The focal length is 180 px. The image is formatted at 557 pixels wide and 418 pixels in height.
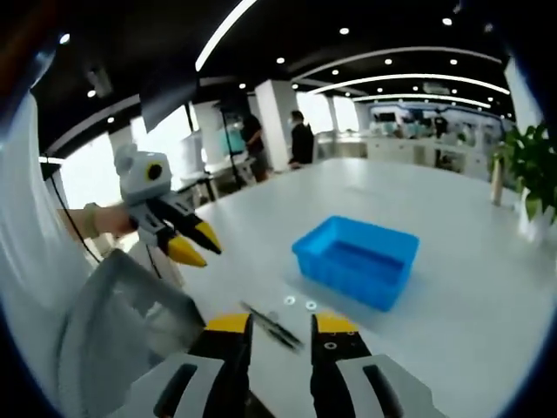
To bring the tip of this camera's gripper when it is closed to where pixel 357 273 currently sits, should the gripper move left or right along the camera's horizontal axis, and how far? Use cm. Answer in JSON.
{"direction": "right", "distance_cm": 8.9}

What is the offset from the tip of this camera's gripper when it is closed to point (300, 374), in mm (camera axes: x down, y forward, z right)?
(99, 24, 18)

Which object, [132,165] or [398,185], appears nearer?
[132,165]

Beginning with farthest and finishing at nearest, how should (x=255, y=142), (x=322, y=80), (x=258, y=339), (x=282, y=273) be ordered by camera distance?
1. (x=322, y=80)
2. (x=255, y=142)
3. (x=282, y=273)
4. (x=258, y=339)

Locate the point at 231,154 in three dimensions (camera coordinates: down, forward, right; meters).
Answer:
(-0.761, 1.849, -0.523)

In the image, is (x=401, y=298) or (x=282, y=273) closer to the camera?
(x=401, y=298)

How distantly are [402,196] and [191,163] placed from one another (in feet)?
3.226

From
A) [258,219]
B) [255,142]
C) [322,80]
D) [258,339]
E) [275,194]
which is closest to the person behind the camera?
[258,339]

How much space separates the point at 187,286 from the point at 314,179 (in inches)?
26.69

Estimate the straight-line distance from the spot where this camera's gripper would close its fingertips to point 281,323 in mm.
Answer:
115

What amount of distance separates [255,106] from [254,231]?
4.647 metres

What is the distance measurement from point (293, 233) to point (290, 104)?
13.958ft

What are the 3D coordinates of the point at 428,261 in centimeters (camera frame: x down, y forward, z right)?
(6.4, 24.0, 25.8)

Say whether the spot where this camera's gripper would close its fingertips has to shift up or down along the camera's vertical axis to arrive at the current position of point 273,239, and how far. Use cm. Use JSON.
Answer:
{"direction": "up", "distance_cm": 2.8}

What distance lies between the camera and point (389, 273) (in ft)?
0.806

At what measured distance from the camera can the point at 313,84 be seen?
151.12 inches

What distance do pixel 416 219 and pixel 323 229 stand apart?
0.262m

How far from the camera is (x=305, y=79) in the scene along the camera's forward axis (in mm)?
3558

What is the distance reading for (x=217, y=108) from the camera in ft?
5.483

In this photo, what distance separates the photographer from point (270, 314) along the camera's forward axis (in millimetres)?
235

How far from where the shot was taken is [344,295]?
0.238 meters

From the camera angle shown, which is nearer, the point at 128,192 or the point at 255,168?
the point at 128,192

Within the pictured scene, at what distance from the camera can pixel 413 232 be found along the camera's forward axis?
321 mm

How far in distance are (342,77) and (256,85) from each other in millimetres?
2301

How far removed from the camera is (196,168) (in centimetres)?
86.8

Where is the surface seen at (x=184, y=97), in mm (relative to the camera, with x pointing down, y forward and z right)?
(-585, 614, -443)

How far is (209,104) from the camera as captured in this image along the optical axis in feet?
11.181
